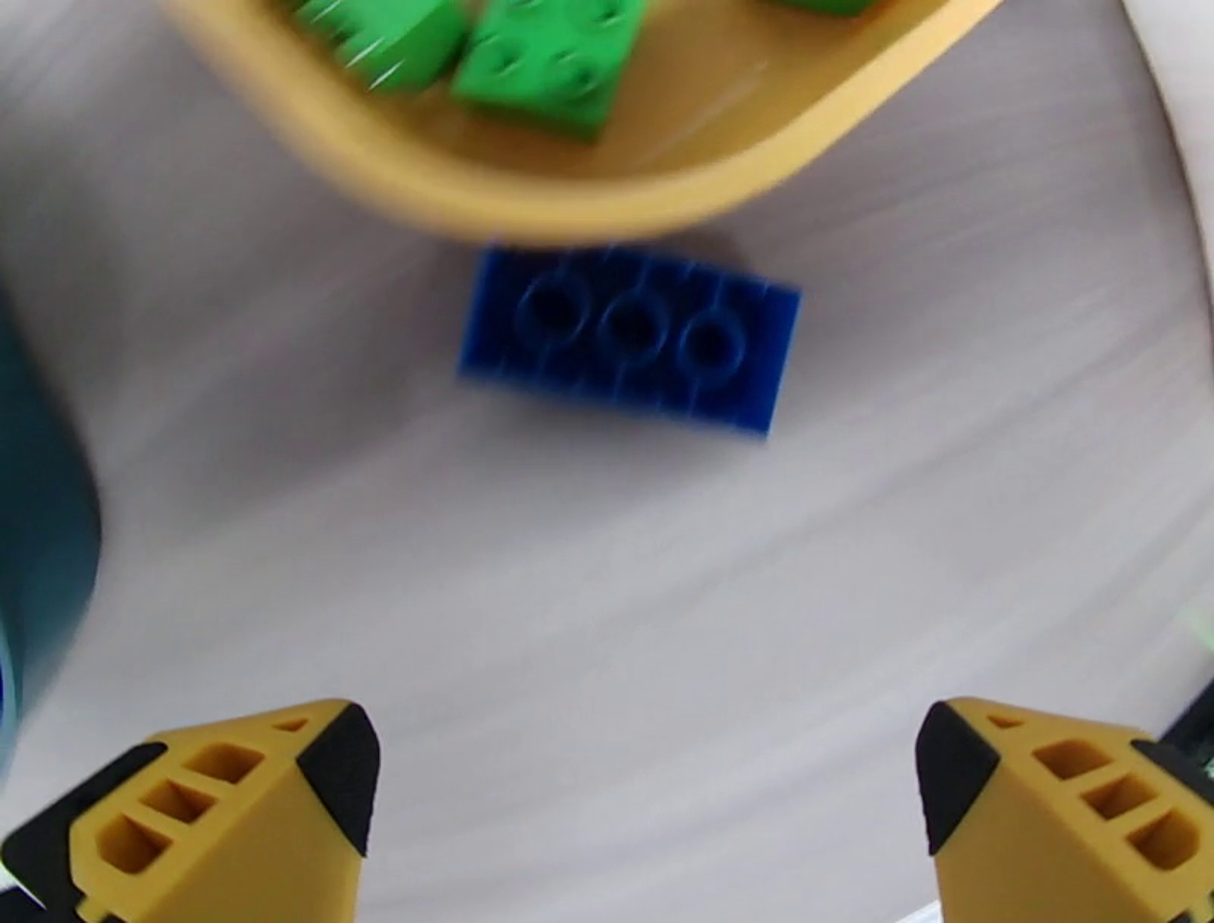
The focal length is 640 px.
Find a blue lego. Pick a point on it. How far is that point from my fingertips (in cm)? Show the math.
Where the fingertips would meet: pixel (640, 765), depth ≈ 9.0 cm
Blue lego: pixel (621, 328), depth ≈ 12.1 cm
Ahead = object depth - fingertip depth = 12.1 - 9.0 = 3.1 cm
Right of the fingertips ≈ -0.3 cm
Down from the fingertips ≈ -7.2 cm
Distance = √(ahead² + right² + down²) = √(3.1² + (-0.3)² + (-7.2)²) = 7.8 cm
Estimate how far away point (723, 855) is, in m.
0.181
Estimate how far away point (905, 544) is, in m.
0.163
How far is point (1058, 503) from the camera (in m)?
0.170
